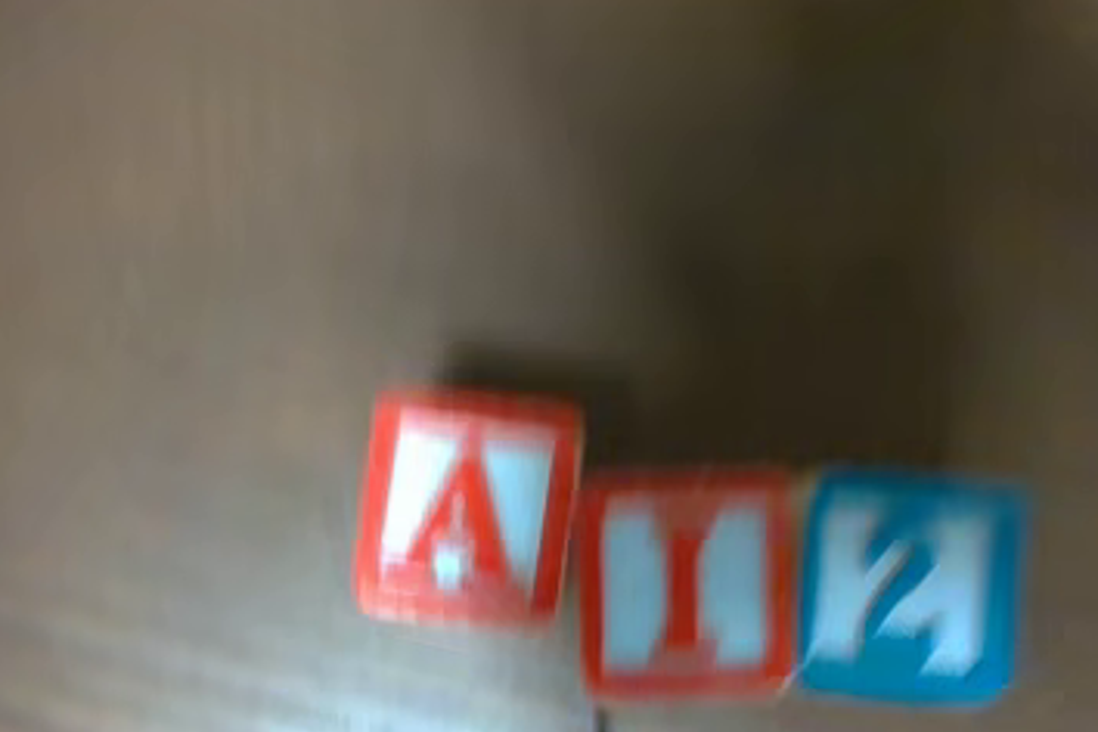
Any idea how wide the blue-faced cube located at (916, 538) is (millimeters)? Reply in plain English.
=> The width of the blue-faced cube located at (916, 538) is 30 mm.
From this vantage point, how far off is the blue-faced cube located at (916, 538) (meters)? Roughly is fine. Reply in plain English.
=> The range from the camera to the blue-faced cube located at (916, 538) is 0.14 m.
